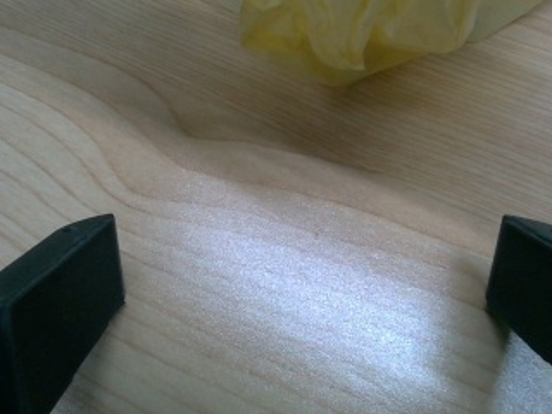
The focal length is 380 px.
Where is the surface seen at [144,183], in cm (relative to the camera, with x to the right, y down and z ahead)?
(-3.9, -0.7, 11.2)

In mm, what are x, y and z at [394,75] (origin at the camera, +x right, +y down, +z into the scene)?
(41, -46, 131)

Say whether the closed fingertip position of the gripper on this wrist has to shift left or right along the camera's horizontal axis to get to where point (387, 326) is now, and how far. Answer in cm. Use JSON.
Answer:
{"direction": "right", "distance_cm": 2.1}

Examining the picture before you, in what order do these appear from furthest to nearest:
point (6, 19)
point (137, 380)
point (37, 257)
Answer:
point (6, 19), point (137, 380), point (37, 257)

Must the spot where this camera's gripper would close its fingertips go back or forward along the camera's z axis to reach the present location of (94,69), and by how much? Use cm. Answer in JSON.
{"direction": "forward", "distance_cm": 1.9}

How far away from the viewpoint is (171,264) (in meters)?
0.101

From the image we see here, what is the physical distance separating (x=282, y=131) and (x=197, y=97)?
0.105 ft

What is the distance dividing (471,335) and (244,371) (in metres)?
0.057

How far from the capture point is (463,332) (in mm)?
94

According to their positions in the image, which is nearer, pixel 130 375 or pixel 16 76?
pixel 130 375

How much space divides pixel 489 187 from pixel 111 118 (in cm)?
12.0

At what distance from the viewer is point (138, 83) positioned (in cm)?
12.9

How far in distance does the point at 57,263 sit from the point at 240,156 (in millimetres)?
64

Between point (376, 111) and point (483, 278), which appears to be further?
point (376, 111)

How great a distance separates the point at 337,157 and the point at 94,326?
80 millimetres

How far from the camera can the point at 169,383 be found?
88mm

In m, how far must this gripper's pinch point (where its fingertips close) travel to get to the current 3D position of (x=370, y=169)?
0.028

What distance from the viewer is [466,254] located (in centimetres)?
10.3

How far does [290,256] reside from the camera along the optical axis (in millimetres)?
102

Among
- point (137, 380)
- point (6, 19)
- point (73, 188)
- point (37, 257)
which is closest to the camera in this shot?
point (37, 257)

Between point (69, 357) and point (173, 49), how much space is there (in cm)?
11.0

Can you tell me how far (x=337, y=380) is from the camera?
0.292 ft

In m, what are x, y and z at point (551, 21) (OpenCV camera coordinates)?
(0.105, -0.071, 0.144)

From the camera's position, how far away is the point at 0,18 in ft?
0.469

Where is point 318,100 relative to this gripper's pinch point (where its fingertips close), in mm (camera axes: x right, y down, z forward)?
(7, -42, 13)

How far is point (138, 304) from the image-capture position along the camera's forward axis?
9.6cm

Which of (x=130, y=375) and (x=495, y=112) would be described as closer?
(x=130, y=375)
